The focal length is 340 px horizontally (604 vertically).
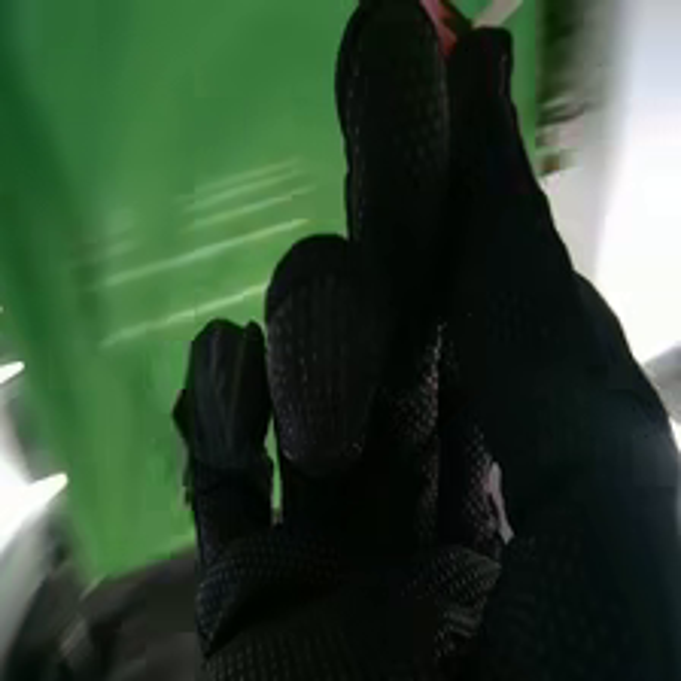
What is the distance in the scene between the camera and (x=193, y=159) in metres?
1.13

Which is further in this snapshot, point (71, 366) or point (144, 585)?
point (144, 585)

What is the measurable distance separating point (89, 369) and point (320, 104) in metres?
0.93

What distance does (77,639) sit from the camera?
2.37 m

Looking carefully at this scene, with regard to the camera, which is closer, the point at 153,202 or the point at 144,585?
the point at 153,202

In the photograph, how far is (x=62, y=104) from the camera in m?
0.98

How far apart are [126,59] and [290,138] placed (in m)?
0.51

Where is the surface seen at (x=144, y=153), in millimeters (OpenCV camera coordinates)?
(-633, -330, 1082)

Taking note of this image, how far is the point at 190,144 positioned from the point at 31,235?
0.47 m

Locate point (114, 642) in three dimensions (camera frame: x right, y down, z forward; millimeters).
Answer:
(-1585, 1184, 2346)

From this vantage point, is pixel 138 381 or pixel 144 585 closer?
pixel 138 381

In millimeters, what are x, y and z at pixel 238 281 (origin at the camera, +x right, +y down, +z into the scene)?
(-384, -117, 1254)

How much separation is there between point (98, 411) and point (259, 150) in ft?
2.48

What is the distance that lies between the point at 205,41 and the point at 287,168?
1.106 ft

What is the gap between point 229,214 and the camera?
1.20 m

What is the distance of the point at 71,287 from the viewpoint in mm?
1076

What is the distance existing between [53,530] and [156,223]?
2.85 meters

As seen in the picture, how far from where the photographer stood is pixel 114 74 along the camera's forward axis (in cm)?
101.6

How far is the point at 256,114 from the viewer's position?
45.99 inches

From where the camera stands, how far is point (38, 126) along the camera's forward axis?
3.189 ft

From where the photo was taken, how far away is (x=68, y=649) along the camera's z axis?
2.33 meters
